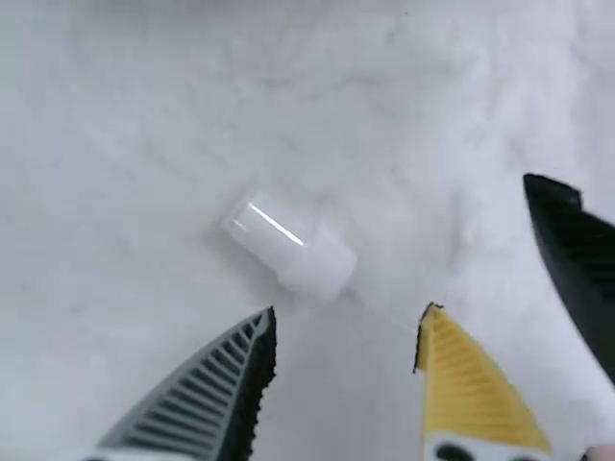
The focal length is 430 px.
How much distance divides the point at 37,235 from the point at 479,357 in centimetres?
13.2

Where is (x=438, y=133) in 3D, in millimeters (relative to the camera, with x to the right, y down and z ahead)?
(47, -35, 155)

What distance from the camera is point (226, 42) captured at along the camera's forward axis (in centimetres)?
13.9

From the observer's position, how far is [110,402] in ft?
0.491

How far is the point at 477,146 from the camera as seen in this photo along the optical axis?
0.518 feet

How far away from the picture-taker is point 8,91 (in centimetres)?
13.1

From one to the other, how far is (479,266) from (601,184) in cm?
5.8

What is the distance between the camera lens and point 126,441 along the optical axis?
0.075m

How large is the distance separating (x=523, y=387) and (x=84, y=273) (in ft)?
0.561

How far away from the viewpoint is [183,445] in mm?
75

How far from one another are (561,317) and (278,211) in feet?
0.400

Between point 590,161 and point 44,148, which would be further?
point 590,161

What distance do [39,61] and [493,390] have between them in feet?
0.493

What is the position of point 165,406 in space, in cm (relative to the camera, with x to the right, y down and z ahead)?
(-2.7, 3.3, 8.3)

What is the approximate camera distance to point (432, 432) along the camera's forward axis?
0.074 m

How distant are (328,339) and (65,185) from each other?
0.334 ft

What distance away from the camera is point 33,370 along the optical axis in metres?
0.144

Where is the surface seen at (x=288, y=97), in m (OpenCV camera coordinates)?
(-0.006, -0.045, 0.145)

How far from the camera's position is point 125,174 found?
140mm
